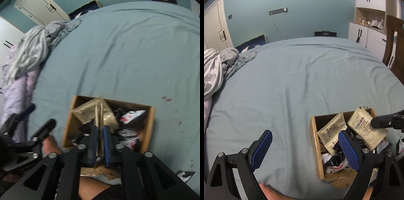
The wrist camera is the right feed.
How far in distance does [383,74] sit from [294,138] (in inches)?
23.71

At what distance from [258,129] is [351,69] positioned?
0.492 meters

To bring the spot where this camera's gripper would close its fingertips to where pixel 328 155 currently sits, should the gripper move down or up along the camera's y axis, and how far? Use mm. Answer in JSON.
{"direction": "down", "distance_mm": 89}

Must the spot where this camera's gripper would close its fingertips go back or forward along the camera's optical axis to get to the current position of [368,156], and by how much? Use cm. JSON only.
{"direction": "back", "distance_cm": 7.0}

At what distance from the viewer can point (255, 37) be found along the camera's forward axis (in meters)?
1.331

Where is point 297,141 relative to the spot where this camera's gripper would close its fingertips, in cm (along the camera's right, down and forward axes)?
(-1.8, 6.8, 10.4)

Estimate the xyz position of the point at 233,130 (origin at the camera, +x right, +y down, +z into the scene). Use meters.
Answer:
(-0.251, 0.102, 0.253)

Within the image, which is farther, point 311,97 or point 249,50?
point 249,50

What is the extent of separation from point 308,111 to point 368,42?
1.591 m

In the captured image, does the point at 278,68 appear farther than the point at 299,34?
No

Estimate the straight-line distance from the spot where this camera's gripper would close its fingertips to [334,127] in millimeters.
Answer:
92

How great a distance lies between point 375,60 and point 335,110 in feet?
1.976

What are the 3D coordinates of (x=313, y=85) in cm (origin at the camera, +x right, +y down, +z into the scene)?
(3.5, -5.6, 36.4)

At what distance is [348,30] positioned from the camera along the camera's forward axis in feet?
4.701

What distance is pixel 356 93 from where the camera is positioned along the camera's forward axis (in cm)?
33.1

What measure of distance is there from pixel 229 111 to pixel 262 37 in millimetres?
1648

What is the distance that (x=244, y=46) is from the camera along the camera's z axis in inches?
53.85

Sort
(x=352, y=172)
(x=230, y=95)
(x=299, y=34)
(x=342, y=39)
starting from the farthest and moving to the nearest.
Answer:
1. (x=299, y=34)
2. (x=342, y=39)
3. (x=230, y=95)
4. (x=352, y=172)

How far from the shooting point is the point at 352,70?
1.415ft

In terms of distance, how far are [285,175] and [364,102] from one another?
13.72 inches

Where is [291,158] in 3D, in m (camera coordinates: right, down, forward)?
(-0.032, 0.146, 0.204)

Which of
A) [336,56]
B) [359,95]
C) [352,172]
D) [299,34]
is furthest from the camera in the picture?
[299,34]

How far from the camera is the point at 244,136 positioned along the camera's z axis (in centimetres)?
24.2

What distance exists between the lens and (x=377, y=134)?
127 millimetres

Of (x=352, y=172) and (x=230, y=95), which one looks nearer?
(x=352, y=172)

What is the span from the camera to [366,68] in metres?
0.446

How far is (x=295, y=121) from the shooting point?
0.892 ft
